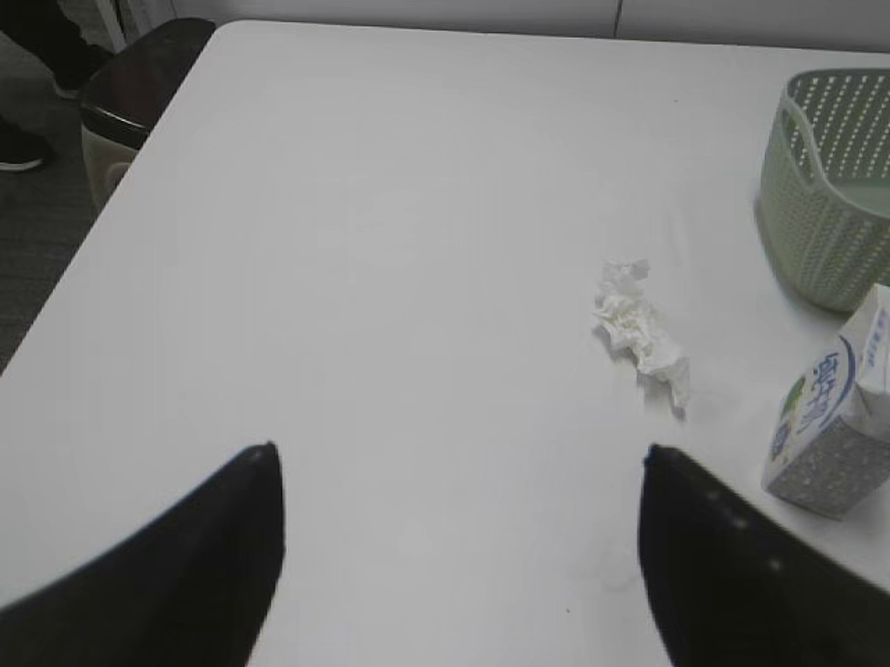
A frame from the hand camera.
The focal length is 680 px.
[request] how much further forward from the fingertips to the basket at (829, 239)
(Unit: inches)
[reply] The fingertips would come level with the basket at (829, 239) after a forward move of 11.2 in.
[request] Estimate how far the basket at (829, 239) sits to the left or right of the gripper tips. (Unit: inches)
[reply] Measured sideways from the fingers, the position of the basket at (829, 239) is 8.4 in to the right.
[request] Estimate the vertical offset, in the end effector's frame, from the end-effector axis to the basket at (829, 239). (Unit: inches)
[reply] The TCP, moving up or down in the gripper frame to center on the basket at (829, 239), needs to go 1.0 in down.
